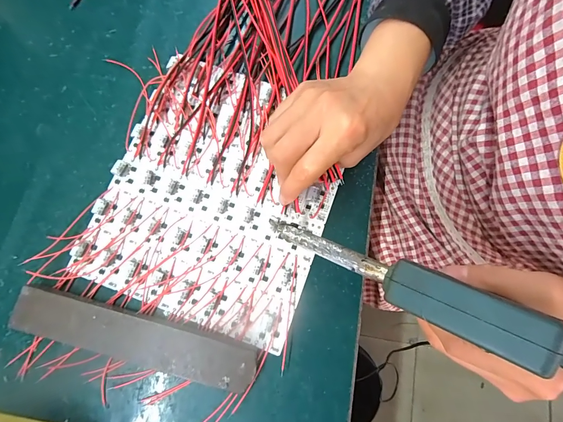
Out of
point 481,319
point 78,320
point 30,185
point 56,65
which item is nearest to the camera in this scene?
point 481,319

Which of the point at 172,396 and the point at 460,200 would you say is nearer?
the point at 172,396

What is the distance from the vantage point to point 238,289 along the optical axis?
10.53 inches

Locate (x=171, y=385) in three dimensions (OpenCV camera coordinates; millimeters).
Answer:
(-91, 144, 252)

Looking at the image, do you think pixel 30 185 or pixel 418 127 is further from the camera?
pixel 418 127

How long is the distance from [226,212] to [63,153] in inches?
6.85

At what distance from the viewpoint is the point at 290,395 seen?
0.250 meters

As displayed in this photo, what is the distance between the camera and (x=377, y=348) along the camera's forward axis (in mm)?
757

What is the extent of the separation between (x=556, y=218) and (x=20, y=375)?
1.357 ft

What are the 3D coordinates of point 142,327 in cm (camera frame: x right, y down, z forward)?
(-11.1, 9.3, 24.3)

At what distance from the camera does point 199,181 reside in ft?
0.952

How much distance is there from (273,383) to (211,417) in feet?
0.182

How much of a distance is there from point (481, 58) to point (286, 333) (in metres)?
0.326

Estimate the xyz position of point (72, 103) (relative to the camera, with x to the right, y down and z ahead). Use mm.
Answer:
(-214, -110, 312)

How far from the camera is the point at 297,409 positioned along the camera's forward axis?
0.248 metres

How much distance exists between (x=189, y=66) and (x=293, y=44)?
0.110m

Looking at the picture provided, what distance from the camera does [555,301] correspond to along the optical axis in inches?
7.22

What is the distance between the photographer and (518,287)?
0.192m

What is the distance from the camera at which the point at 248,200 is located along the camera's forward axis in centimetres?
28.6

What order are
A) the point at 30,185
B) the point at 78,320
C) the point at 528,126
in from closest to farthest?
1. the point at 528,126
2. the point at 78,320
3. the point at 30,185

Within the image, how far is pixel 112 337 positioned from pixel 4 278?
12.1 centimetres

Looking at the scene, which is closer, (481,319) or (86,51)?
(481,319)

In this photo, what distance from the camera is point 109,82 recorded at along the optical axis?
0.319 metres
